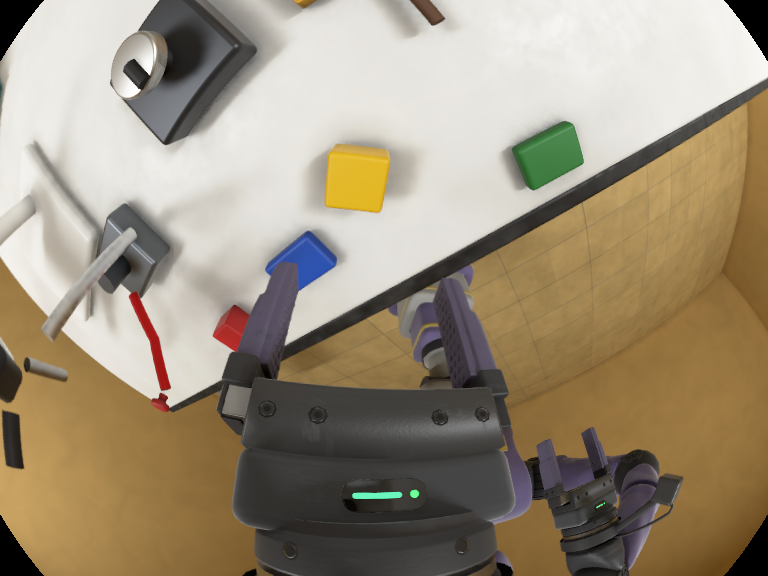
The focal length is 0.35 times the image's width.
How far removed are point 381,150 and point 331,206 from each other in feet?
0.259

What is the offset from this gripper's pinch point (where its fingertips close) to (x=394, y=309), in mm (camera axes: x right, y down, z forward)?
(44, 77, 795)

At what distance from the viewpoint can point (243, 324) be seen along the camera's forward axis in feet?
1.338

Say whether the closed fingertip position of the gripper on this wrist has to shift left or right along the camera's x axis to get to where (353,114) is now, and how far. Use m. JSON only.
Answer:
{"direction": "left", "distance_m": 0.025}

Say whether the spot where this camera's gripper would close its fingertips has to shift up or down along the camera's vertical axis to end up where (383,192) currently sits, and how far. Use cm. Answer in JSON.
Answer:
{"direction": "up", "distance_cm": 9.2}

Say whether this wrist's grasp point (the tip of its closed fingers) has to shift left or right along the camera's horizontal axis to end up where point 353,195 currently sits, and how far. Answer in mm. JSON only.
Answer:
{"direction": "left", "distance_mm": 23}

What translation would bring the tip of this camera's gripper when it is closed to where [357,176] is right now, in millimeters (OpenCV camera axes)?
(-18, -104, 110)

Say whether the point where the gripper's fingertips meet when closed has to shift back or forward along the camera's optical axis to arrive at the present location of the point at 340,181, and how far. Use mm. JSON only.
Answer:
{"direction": "forward", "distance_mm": 112}

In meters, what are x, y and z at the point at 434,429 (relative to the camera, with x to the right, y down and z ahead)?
(0.013, 0.036, 0.062)

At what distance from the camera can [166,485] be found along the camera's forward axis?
149.2 cm

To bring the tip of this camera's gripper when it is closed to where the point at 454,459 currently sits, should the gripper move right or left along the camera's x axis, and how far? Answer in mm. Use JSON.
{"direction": "right", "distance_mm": 25}

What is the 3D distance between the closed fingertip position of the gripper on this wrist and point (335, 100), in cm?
22.0

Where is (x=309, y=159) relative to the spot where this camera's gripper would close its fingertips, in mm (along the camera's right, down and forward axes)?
(-76, -142, 140)

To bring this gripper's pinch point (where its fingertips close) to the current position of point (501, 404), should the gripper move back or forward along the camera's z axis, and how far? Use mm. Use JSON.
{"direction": "back", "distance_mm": 50}

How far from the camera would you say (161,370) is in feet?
0.926

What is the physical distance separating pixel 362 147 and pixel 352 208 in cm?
6.7

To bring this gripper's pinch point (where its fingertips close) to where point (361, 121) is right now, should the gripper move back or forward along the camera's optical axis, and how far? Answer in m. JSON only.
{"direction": "forward", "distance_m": 0.115}

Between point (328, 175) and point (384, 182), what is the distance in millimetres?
54

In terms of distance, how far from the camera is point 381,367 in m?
2.105

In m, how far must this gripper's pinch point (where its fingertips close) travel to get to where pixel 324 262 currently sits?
0.222
